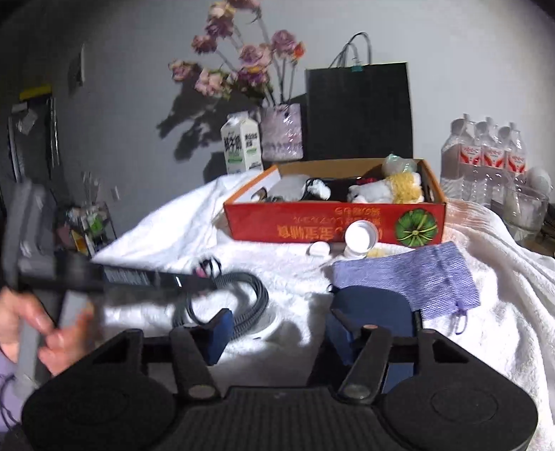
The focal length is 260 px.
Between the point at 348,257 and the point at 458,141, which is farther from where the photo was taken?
the point at 458,141

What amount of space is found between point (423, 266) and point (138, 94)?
132.0 cm

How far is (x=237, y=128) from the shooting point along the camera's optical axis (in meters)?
0.631

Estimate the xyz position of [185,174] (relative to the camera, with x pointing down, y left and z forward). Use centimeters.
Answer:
(-21.8, 38.1, 104.2)

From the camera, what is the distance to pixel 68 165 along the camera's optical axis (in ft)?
5.976

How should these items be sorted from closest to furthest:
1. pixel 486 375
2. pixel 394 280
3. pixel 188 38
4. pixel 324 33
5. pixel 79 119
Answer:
pixel 486 375, pixel 394 280, pixel 324 33, pixel 188 38, pixel 79 119

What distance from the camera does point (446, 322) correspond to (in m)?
0.184

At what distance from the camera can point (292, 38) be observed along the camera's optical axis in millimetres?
475

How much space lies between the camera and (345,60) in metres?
0.578

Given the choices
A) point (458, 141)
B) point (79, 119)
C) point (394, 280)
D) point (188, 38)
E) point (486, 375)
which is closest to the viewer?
point (486, 375)

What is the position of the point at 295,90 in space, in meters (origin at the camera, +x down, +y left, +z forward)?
(-0.387, -0.048, 0.683)

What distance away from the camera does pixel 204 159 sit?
37.66 inches

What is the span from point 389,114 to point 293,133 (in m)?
0.239

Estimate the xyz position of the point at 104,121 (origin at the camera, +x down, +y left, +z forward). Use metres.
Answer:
(-0.651, 1.030, 1.254)

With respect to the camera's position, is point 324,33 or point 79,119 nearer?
point 324,33

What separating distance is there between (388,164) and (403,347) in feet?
1.368

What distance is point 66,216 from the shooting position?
154.1cm

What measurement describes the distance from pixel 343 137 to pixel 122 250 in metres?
0.517

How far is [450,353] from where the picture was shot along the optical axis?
2.51 inches

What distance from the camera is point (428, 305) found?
195 mm

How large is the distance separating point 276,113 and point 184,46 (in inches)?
22.98

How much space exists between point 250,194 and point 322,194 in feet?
0.429

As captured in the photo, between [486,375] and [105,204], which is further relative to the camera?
[105,204]
